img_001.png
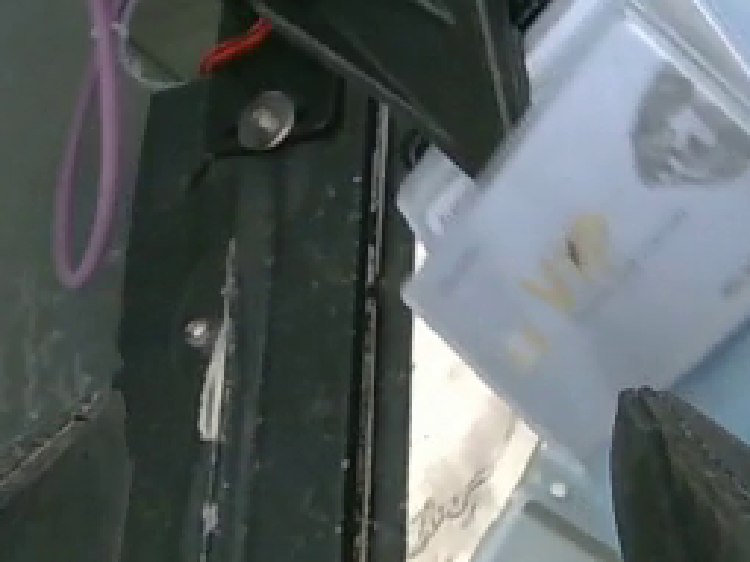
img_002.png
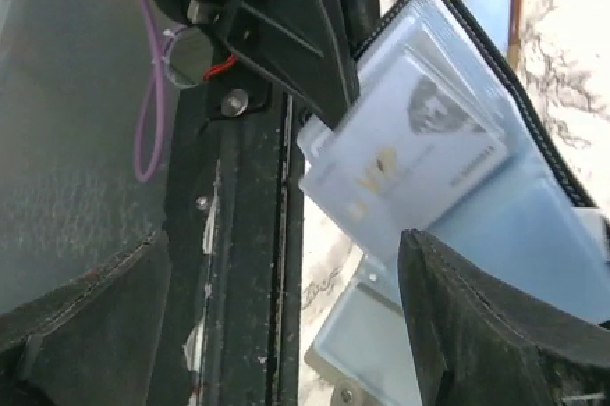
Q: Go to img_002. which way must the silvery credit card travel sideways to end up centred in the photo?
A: left
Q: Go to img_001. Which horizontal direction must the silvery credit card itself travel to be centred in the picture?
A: left
